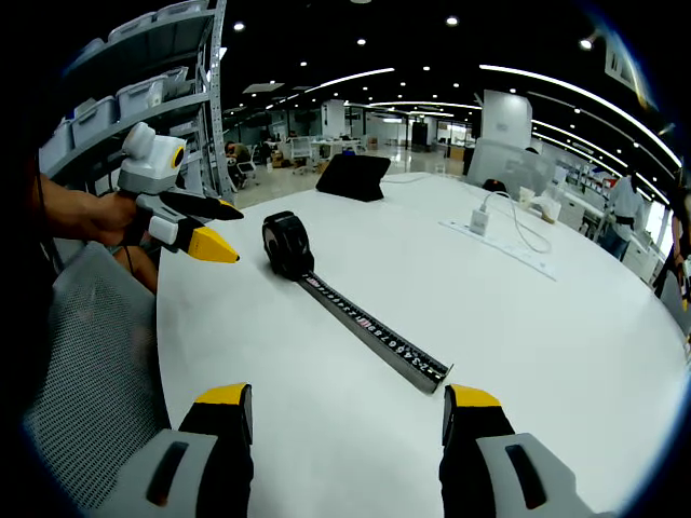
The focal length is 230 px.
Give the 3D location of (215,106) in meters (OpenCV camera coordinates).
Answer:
(-0.576, -0.737, 0.659)

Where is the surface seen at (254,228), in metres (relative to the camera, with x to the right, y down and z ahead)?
(-0.212, -0.108, 0.479)

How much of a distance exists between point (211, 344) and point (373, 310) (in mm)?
197

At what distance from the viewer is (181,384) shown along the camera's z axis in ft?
0.566

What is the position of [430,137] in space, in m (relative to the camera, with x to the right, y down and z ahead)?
(2.156, -3.642, 4.936)

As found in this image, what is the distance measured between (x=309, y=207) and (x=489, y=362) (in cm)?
52.8

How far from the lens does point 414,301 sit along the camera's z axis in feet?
0.918

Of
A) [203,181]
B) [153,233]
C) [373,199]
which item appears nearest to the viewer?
[153,233]

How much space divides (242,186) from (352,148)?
2.747 metres

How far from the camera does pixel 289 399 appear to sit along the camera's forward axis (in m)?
0.176

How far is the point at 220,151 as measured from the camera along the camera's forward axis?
802 mm

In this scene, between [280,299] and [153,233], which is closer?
[153,233]

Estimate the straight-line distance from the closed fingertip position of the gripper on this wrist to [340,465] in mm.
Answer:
82

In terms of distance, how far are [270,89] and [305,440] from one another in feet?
20.475

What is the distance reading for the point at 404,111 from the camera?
483.4cm

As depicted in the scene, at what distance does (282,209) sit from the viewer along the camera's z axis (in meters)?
0.573

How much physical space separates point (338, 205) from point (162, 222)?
472mm

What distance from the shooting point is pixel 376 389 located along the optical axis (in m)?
0.186

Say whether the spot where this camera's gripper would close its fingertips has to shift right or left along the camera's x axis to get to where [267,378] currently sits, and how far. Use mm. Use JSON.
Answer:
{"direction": "left", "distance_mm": 81}

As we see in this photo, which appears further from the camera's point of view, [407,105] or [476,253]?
[407,105]

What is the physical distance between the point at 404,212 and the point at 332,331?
0.406 meters

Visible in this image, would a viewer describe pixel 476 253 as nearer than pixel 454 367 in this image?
No

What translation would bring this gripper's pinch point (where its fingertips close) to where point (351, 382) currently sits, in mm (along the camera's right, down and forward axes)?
(-1, 35, 67)

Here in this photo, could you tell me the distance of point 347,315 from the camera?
0.820 ft

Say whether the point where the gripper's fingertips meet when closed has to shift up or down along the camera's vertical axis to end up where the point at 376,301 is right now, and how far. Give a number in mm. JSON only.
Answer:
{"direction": "up", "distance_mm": 30}

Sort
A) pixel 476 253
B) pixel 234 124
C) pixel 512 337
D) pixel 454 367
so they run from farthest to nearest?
pixel 234 124 > pixel 476 253 > pixel 512 337 > pixel 454 367

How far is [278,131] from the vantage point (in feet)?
16.444
